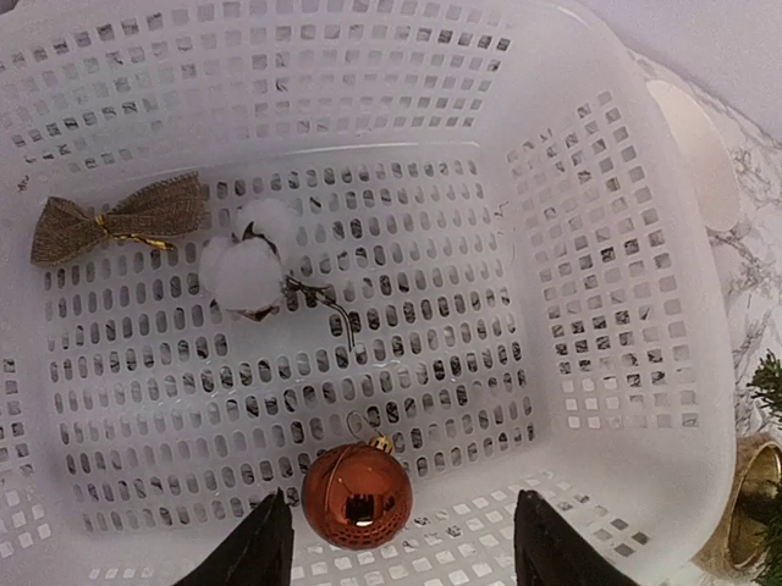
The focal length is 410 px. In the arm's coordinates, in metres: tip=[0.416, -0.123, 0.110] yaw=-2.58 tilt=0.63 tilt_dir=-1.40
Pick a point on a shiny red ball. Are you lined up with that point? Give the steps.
Shiny red ball: pixel (356, 495)
Where the gripper would land if lowered vertically: (357, 456)
Error right in the image ≈ -0.002 m
Error up in the image ≈ -0.016 m
Image right, in the arm's axes = (cos(yaw), sin(yaw)) = (cos(-2.58), sin(-2.58)) = (-0.846, -0.533)
Image up, in the arm's axes = (-sin(yaw), cos(yaw)) = (0.533, -0.846)
Move = error right · image right + error up · image up = -0.002 · (-0.846, -0.533) + (-0.016) · (0.533, -0.846) = (-0.007, 0.015) m
Goal = tip + move = (0.416, -0.123) + (-0.007, 0.015) = (0.409, -0.108) m
Distance to move = √((-0.007)² + 0.015²) = 0.017 m
Lined up (within 0.02 m)? 0.017 < 0.02, so yes
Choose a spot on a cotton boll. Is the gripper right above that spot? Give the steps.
Cotton boll: pixel (248, 266)
Where the gripper would land if lowered vertically: (357, 456)
Error right in the image ≈ -0.044 m
Error up in the image ≈ 0.077 m
Image right, in the arm's axes = (cos(yaw), sin(yaw)) = (cos(-2.58), sin(-2.58)) = (-0.846, -0.533)
Image up, in the arm's axes = (-sin(yaw), cos(yaw)) = (0.533, -0.846)
Move = error right · image right + error up · image up = -0.044 · (-0.846, -0.533) + 0.077 · (0.533, -0.846) = (0.078, -0.042) m
Goal = tip + move = (0.416, -0.123) + (0.078, -0.042) = (0.494, -0.165) m
Distance to move = √(0.078² + (-0.042)²) = 0.089 m
Lined up (within 0.02 m)? 0.089 ≥ 0.02, so no
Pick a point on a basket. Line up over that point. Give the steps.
Basket: pixel (684, 366)
Where the gripper would land if lowered vertically: (357, 456)
Error right in the image ≈ 0.135 m
Error up in the image ≈ 0.030 m
Image right, in the arm's axes = (cos(yaw), sin(yaw)) = (cos(-2.58), sin(-2.58)) = (-0.846, -0.533)
Image up, in the arm's axes = (-sin(yaw), cos(yaw)) = (0.533, -0.846)
Move = error right · image right + error up · image up = 0.135 · (-0.846, -0.533) + 0.030 · (0.533, -0.846) = (-0.098, -0.097) m
Goal = tip + move = (0.416, -0.123) + (-0.098, -0.097) = (0.318, -0.220) m
Distance to move = √((-0.098)² + (-0.097)²) = 0.138 m
Already lined up (within 0.02 m)? 0.138 ≥ 0.02, so no
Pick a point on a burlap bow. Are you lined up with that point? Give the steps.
Burlap bow: pixel (116, 220)
Where the gripper would land if lowered vertically: (357, 456)
Error right in the image ≈ -0.117 m
Error up in the image ≈ 0.105 m
Image right, in the arm's axes = (cos(yaw), sin(yaw)) = (cos(-2.58), sin(-2.58)) = (-0.846, -0.533)
Image up, in the arm's axes = (-sin(yaw), cos(yaw)) = (0.533, -0.846)
Move = error right · image right + error up · image up = -0.117 · (-0.846, -0.533) + 0.105 · (0.533, -0.846) = (0.155, -0.026) m
Goal = tip + move = (0.416, -0.123) + (0.155, -0.026) = (0.571, -0.149) m
Distance to move = √(0.155² + (-0.026)²) = 0.157 m
Lined up (within 0.02 m)? 0.157 ≥ 0.02, so no
